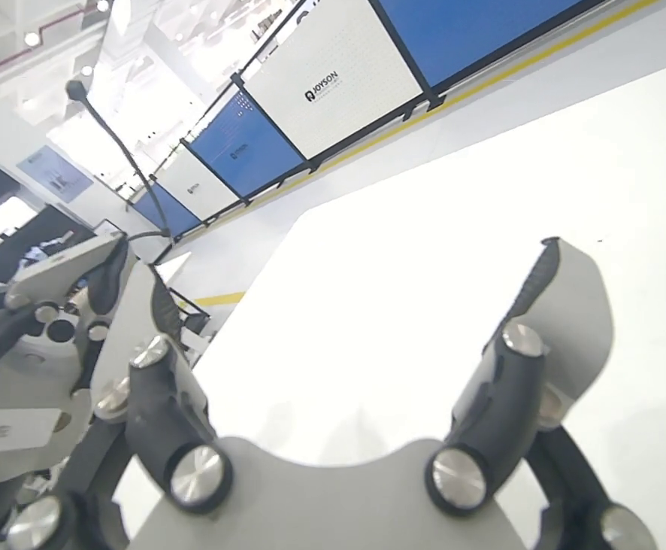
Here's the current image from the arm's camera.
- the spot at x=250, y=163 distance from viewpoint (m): 3.37
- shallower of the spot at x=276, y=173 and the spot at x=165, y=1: spot at x=276, y=173
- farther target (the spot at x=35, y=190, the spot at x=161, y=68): spot at x=161, y=68
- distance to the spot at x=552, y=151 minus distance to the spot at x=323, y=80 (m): -2.08
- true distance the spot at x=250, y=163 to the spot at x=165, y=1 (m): 5.64
